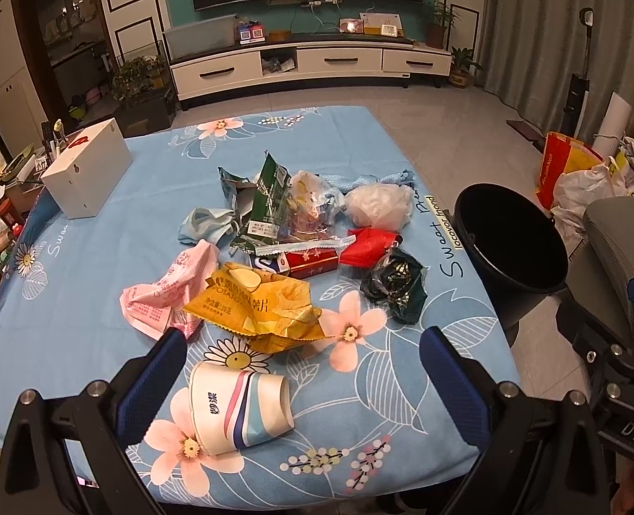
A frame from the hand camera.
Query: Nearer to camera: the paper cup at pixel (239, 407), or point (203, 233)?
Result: The paper cup at pixel (239, 407).
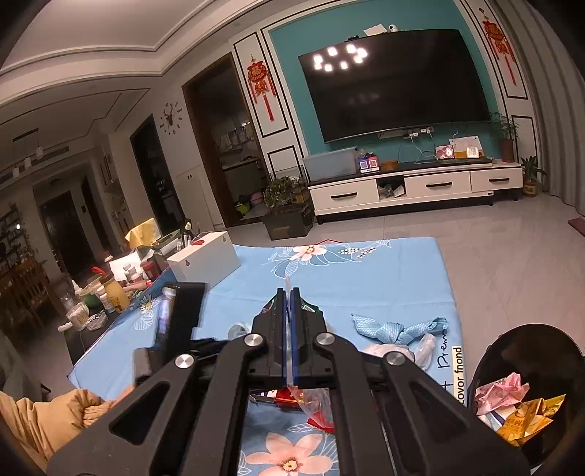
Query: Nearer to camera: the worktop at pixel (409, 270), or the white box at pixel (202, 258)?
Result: The worktop.
